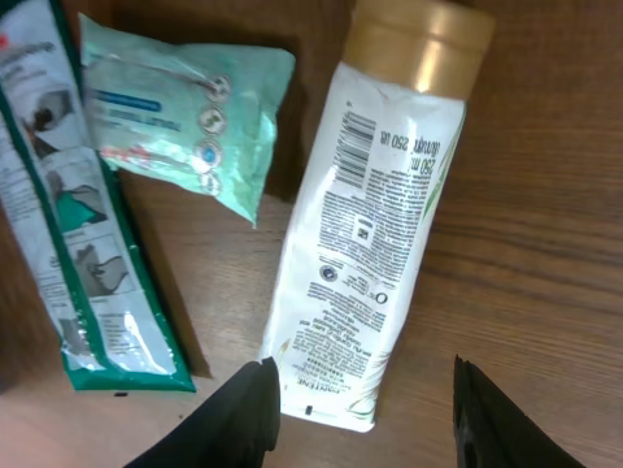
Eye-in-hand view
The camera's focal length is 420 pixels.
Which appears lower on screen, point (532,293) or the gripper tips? The gripper tips.
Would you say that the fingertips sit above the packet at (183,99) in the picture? No.
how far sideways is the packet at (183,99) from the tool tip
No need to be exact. 80 millimetres to the left.
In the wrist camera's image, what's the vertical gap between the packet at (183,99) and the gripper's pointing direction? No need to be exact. 46 millimetres up.
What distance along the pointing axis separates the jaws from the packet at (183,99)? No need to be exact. 131 millimetres.
